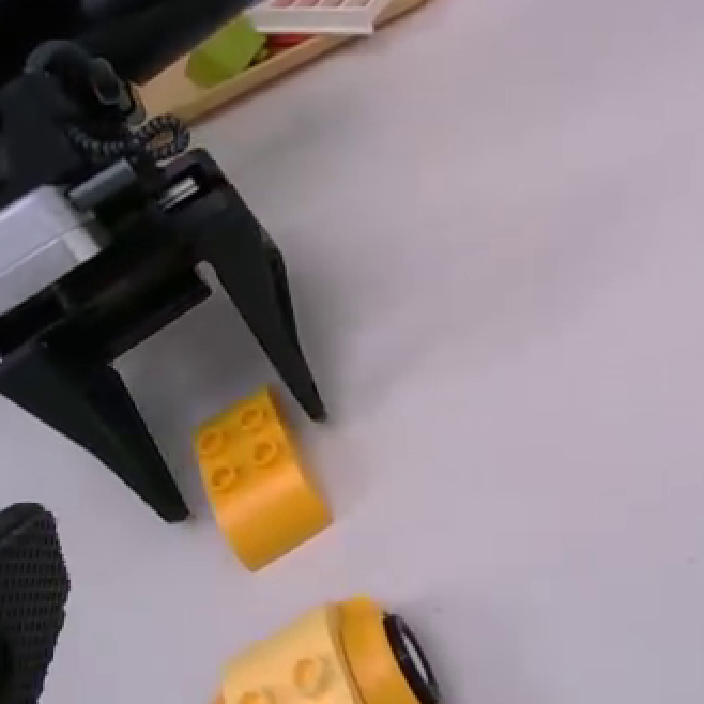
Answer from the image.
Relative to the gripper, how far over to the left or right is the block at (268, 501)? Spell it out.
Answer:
six centimetres left
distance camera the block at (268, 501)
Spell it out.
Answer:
twenty-seven centimetres
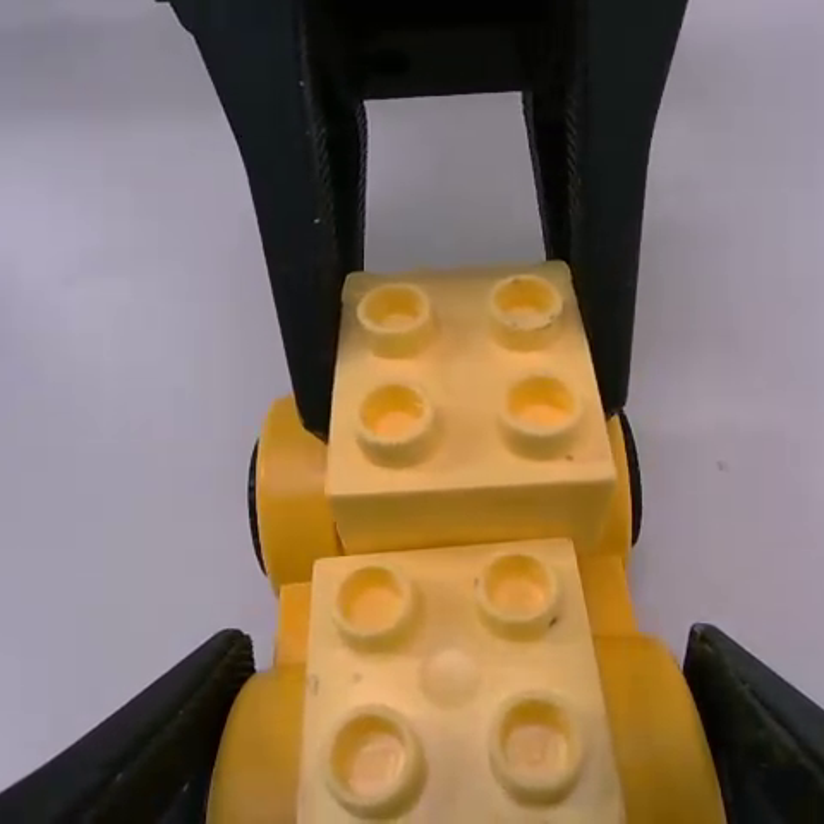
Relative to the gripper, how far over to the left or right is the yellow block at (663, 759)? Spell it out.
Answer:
two centimetres right
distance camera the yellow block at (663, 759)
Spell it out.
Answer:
seven centimetres
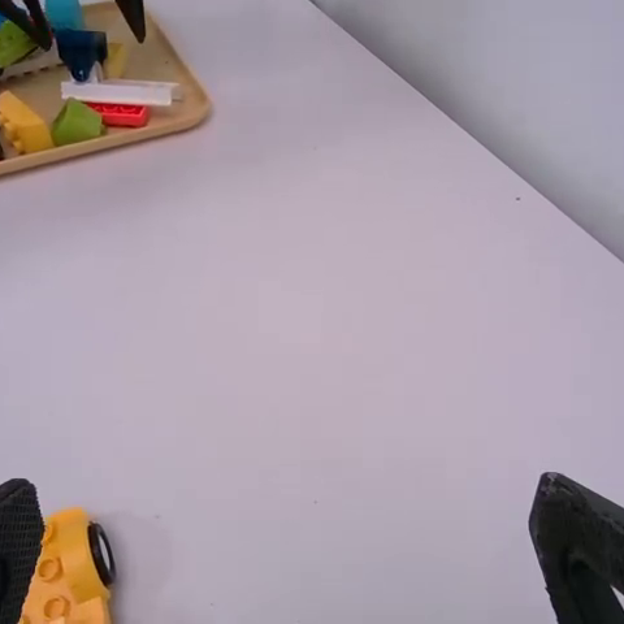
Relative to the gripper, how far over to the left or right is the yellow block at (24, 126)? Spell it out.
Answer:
twenty centimetres left
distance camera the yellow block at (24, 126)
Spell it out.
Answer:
forty centimetres
